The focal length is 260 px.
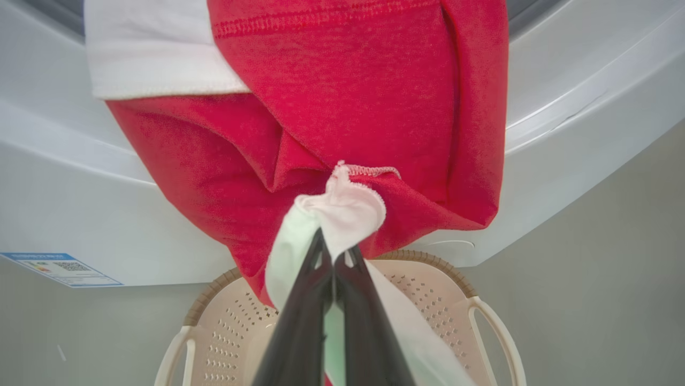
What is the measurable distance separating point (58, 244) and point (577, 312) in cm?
79.6

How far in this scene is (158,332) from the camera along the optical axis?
0.344 meters

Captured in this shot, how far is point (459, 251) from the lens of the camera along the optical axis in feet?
1.123

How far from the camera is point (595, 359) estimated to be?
43.5 cm

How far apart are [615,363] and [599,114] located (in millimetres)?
551

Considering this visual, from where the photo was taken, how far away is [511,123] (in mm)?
187

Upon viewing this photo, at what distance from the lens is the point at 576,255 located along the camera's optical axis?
0.552 meters

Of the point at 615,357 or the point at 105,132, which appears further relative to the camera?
the point at 615,357

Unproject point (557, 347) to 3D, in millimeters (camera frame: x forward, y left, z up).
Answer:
(438, -380, -255)

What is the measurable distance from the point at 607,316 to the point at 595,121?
1.801 ft

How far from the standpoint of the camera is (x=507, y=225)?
280 millimetres

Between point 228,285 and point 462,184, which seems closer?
point 462,184

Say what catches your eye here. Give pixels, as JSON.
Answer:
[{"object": "blue label", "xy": [58, 268]}]

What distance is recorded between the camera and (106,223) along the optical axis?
23.2cm

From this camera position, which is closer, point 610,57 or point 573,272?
point 610,57

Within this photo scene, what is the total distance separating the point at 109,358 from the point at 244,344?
20.3 centimetres

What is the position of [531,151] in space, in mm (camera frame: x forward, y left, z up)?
(198, -147, 40)

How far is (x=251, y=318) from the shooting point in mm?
287
